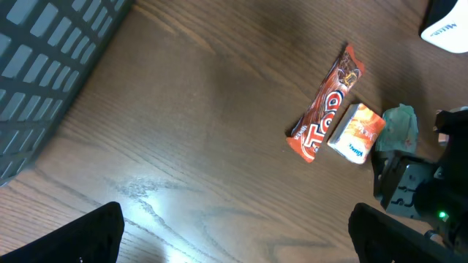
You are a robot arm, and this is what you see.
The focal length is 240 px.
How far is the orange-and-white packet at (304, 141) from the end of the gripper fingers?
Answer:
Around 0.256 m, I'd say.
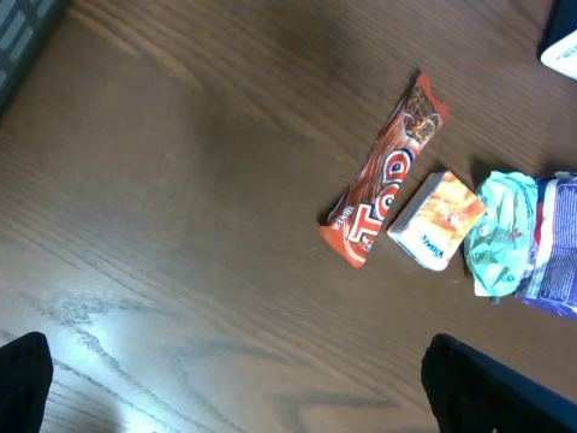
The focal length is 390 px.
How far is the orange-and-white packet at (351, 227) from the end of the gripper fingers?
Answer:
Around 0.256 m, I'd say.
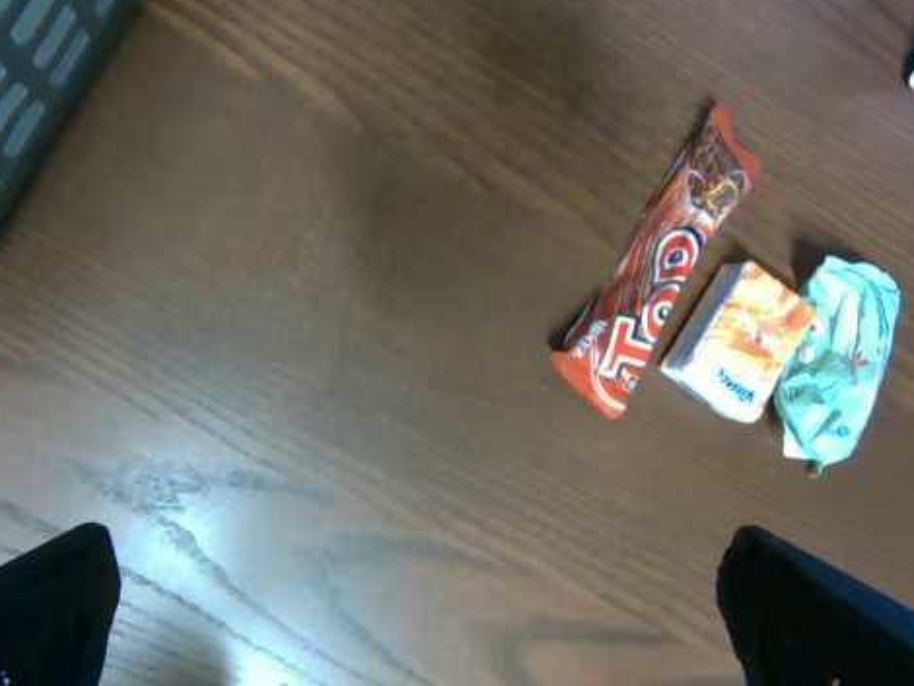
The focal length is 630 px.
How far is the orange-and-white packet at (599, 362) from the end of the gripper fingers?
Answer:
Around 0.256 m, I'd say.
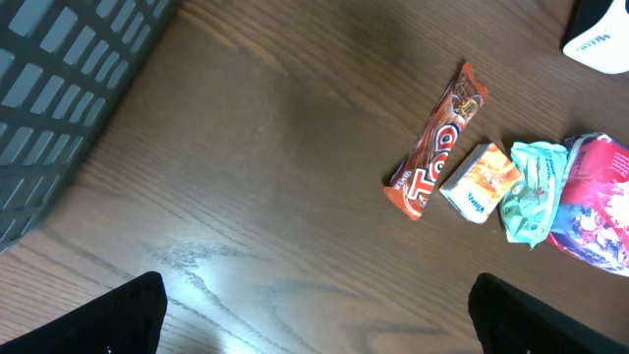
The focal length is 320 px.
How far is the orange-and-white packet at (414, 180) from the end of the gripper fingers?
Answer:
Around 0.252 m, I'd say.
